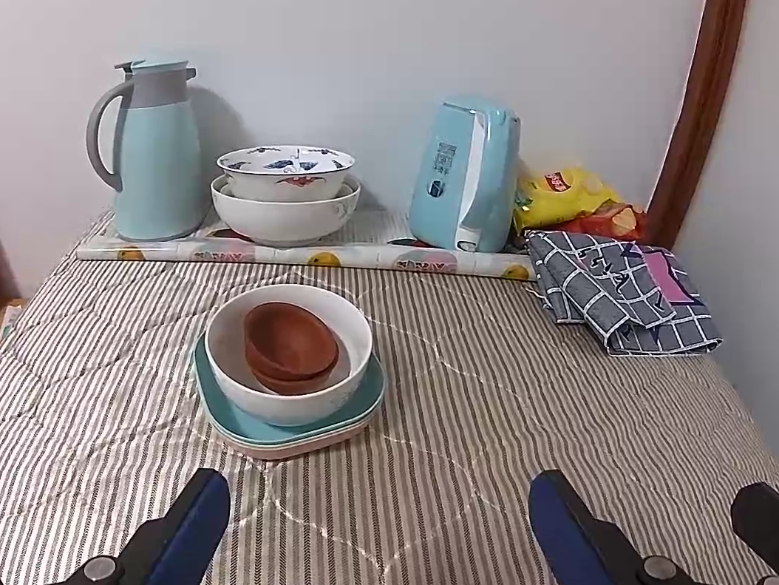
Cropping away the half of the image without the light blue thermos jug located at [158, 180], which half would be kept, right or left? Left
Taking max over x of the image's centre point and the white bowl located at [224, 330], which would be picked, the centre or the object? The centre
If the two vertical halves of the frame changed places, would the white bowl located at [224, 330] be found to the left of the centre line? No
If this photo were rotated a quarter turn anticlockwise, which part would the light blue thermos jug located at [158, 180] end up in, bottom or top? Bottom
